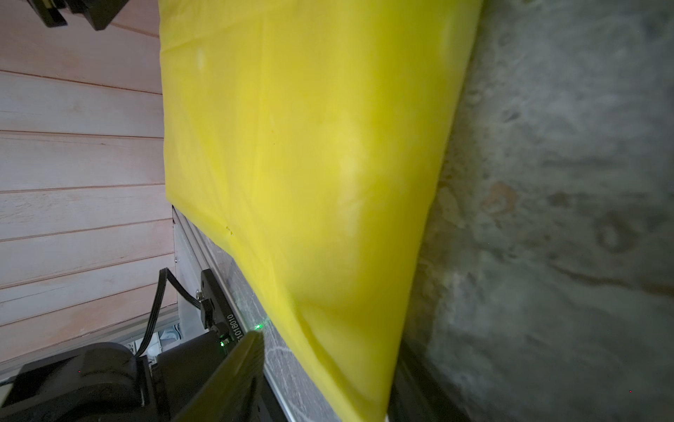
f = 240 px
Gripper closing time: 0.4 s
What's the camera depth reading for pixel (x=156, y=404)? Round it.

Approximately 16 centimetres.

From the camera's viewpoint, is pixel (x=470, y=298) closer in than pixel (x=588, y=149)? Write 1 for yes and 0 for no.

0

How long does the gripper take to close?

The gripper takes 0.4 s to close.

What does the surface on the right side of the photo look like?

It is grey with a mottled, stone-like pattern.

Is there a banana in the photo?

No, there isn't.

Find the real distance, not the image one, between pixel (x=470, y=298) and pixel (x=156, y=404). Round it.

Approximately 21 centimetres.

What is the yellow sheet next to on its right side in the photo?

The yellow sheet is next to a mottled grey surface.

